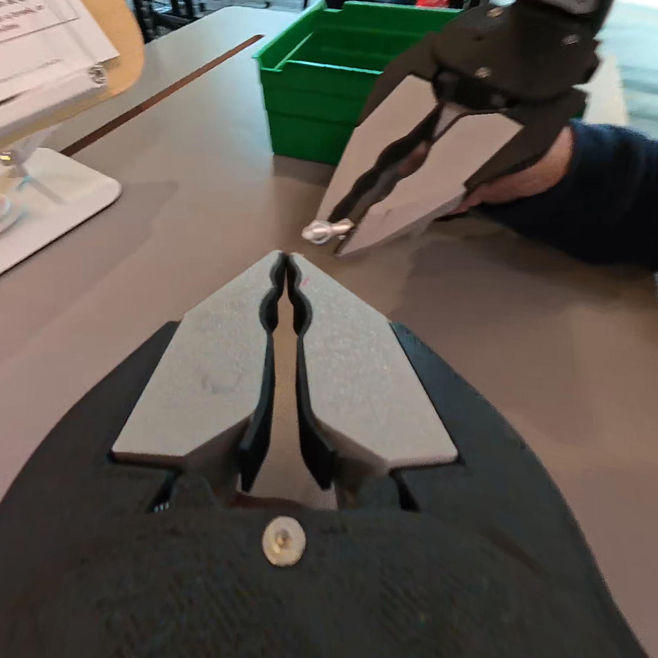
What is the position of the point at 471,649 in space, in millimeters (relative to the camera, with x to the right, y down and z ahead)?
(15, 35, 48)

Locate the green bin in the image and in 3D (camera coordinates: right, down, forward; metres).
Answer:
[314,89], at (-0.016, -0.225, 0.313)

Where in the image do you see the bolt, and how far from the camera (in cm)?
[323,229], 16.0 cm

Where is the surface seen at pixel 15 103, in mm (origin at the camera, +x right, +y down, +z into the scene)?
(-201, -145, 193)

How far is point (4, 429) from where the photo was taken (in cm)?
20.7

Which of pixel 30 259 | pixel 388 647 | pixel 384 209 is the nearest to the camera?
pixel 388 647

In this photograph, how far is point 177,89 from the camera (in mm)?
475

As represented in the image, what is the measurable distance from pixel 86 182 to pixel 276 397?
310mm

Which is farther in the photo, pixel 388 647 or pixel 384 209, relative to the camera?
pixel 384 209

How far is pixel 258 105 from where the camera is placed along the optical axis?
0.456 metres

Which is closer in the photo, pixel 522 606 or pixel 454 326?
pixel 522 606

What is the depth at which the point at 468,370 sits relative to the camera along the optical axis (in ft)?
0.856

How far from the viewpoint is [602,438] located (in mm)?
245

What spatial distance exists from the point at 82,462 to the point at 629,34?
448.5cm

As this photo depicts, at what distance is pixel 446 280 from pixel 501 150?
144 mm

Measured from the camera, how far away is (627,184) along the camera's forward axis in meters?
0.271

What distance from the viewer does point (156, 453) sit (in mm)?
64

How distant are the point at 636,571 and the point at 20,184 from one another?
0.546 m

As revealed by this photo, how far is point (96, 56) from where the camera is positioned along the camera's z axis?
23.6cm
